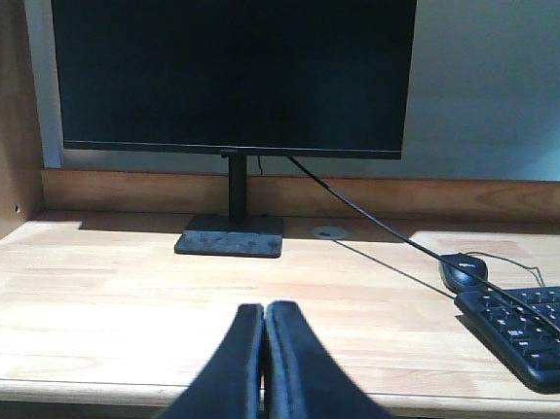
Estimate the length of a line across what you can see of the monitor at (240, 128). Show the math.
True size ≈ 53.2 cm
Opposite edges: (62, 128), (403, 128)
Apparent size = 403 − 62 = 341 px
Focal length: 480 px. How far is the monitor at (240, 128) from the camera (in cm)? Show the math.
Depth = focal length × true size ÷ apparent size = 480 × 53.2 ÷ 341 = 74.9 cm
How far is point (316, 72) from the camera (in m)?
0.726
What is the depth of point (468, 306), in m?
0.572
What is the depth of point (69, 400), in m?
0.475
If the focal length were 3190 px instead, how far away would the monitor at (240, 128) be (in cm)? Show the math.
Depth = focal length × true size ÷ apparent size = 3190 × 53.2 ÷ 341 = 497.7 cm
